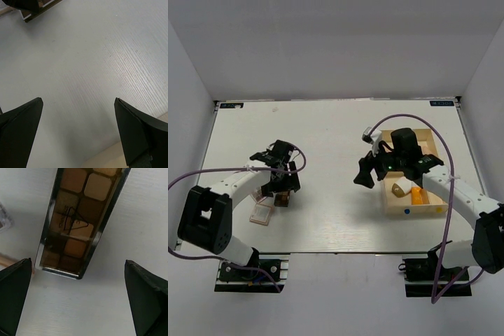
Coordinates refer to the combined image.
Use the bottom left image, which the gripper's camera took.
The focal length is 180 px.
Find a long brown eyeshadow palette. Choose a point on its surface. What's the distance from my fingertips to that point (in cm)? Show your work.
Where the fingertips would meet: at (77, 263), depth ≈ 14.9 cm
Long brown eyeshadow palette: at (84, 204), depth ≈ 15.3 cm
Ahead = object depth - fingertip depth = 15.3 - 14.9 = 0.4 cm
Right of the fingertips ≈ 0.7 cm
Down from the fingertips ≈ -4.9 cm
Straight-line distance = √(ahead² + right² + down²) = √(0.4² + 0.7² + (-4.9)²) = 5.0 cm
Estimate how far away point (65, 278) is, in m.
0.204
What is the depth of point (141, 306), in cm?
10.4
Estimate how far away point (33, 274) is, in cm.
19.8
